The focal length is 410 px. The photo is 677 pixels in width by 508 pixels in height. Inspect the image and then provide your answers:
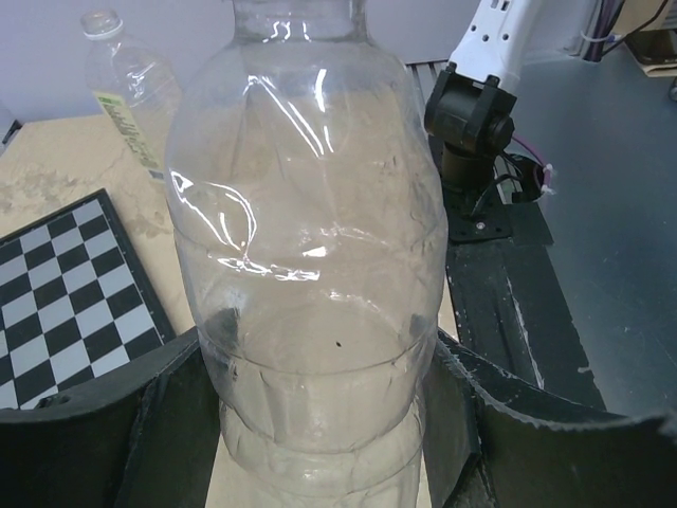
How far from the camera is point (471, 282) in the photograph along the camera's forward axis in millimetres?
446

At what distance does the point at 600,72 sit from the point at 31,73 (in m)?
0.95

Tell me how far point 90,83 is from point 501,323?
518 mm

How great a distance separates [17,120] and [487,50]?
0.86 metres

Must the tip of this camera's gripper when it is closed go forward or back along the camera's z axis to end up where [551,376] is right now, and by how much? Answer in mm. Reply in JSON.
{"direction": "forward", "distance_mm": 226}

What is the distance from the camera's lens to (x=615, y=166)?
0.52 metres

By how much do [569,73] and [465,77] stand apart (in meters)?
0.34

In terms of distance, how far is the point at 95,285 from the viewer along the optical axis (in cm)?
47.9

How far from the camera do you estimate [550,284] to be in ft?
1.41

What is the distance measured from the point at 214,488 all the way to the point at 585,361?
0.35 m

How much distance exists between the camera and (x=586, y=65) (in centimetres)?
64.7

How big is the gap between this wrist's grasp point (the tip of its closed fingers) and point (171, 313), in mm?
373

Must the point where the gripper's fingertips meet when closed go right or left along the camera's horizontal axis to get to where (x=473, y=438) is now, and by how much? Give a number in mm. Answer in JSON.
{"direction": "right", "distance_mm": 32}

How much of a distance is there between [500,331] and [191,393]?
362 millimetres

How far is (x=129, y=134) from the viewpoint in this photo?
0.50 m

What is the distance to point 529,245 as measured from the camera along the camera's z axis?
1.514ft

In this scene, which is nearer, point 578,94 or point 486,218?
point 486,218

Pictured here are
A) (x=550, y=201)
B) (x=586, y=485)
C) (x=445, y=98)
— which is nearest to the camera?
(x=586, y=485)

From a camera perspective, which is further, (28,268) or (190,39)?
(190,39)

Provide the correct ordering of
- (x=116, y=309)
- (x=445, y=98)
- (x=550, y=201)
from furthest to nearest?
(x=550, y=201), (x=116, y=309), (x=445, y=98)

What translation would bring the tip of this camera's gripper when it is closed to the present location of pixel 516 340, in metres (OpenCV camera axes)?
(0.175, 0.056, 0.252)

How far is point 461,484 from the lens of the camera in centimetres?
8.4

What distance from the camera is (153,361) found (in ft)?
0.33

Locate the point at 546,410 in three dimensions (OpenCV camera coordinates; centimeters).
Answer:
(3.5, 2.6, 7.0)

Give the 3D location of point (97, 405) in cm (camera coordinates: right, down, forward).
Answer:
(-4.3, 2.6, 7.1)

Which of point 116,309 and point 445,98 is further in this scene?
point 116,309

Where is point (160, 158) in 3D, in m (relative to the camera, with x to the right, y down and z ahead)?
(-0.239, -0.128, 0.530)
